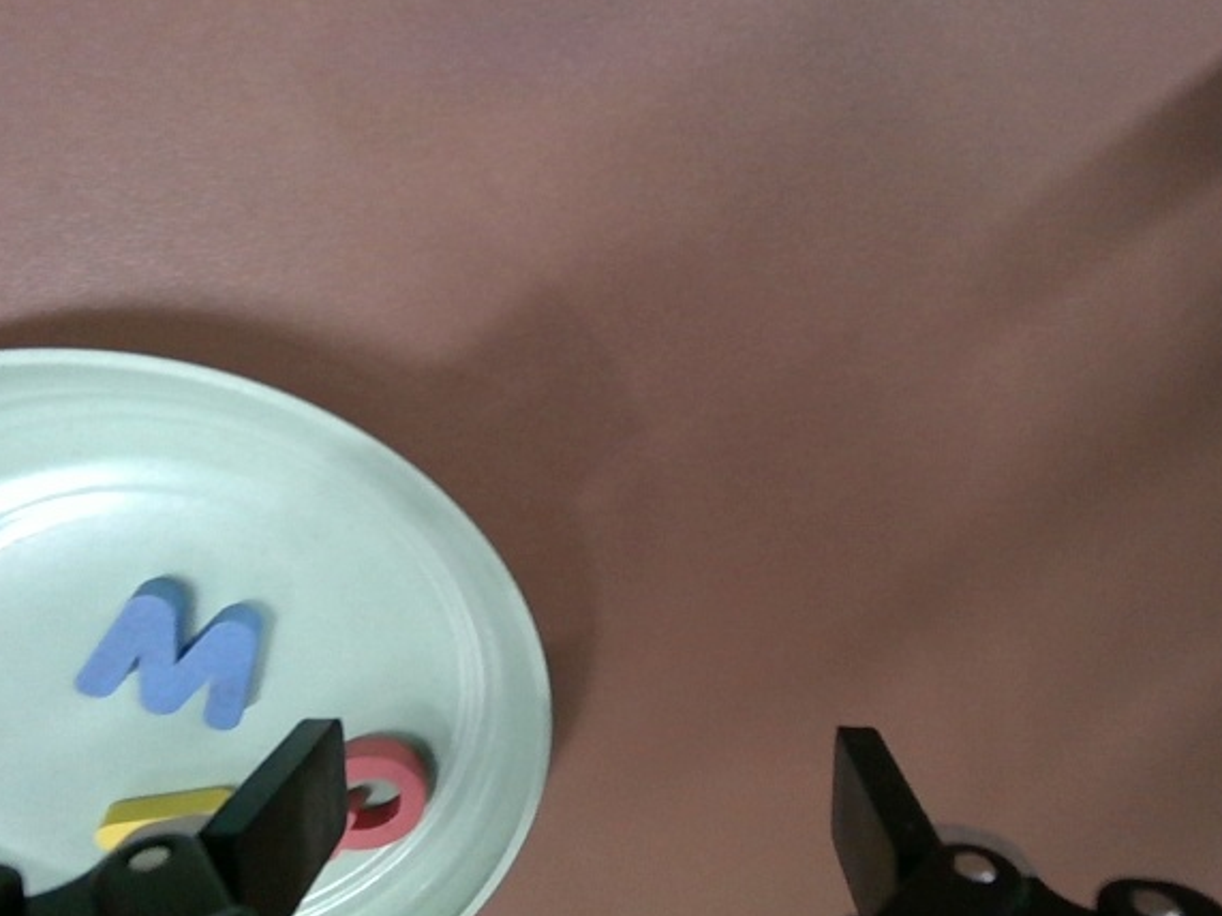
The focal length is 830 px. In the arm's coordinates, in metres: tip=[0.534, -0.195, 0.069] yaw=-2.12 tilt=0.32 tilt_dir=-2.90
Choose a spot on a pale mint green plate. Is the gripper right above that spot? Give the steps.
Pale mint green plate: pixel (112, 471)
Spot straight below the gripper: (546, 596)
Offset right in the picture: about -0.100 m
Offset up in the picture: about 0.048 m
Picture right, in the arm's axes = (cos(yaw), sin(yaw)) = (cos(-2.12), sin(-2.12)) = (-0.522, -0.853)
Picture up, in the arm's axes = (-sin(yaw), cos(yaw)) = (0.853, -0.522)
Move = offset right * picture right + offset up * picture up = -0.100 * (-0.522, -0.853) + 0.048 * (0.853, -0.522) = (0.093, 0.060) m
Target = tip + move = (0.534, -0.195) + (0.093, 0.060) = (0.627, -0.135) m
Distance to move = sqrt(0.093^2 + 0.060^2) = 0.111 m
Lined up (within 0.02 m)? 0.111 >= 0.02, so no
